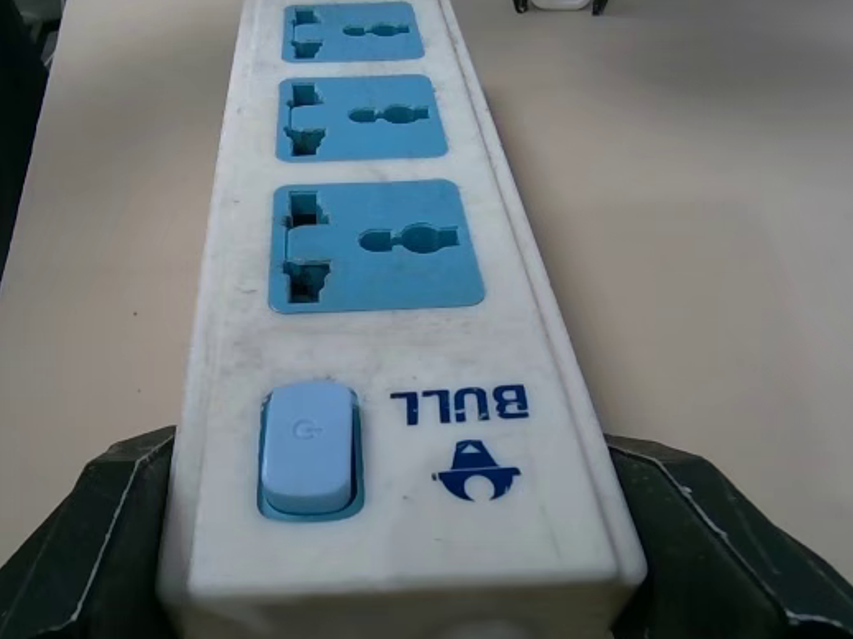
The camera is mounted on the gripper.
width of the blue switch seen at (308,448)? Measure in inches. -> 0.5 in
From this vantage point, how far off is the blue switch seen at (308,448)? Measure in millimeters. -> 76 mm
